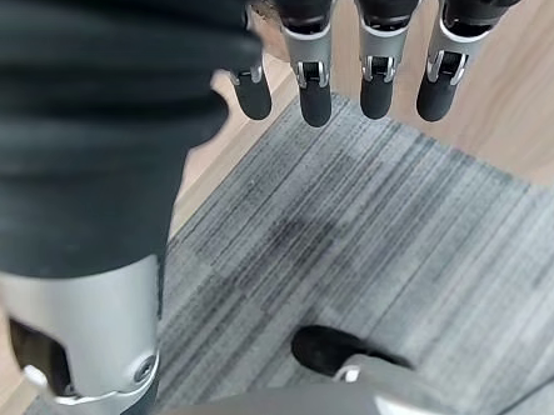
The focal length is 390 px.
Prompt: How far away does point [538, 389] sit from the point where this was shot?
a) 36.0cm
b) 56.2cm
Response: b) 56.2cm

Prompt: i need the depth for point [221, 139]
a) 114.8cm
b) 206.0cm
c) 64.0cm
Response: c) 64.0cm

Prompt: Identify whichever of point [338, 209] and point [183, 170] lies farther from the camera.
a) point [338, 209]
b) point [183, 170]
Response: a) point [338, 209]

Prompt: in the picture how much farther away point [45, 343] is than point [1, 143]
Response: 2.2cm.

Prompt: From the camera, how far is point [174, 248]?
a) 67.4cm
b) 140.6cm
Response: a) 67.4cm

Prompt: How far is it from point [538, 389] over to point [45, 343]?
a) 138.6cm
b) 69.4cm
c) 34.7cm
Response: b) 69.4cm

Prompt: Point [1, 143] from point [338, 209], distance?
a) 112.9cm
b) 61.2cm
Response: b) 61.2cm

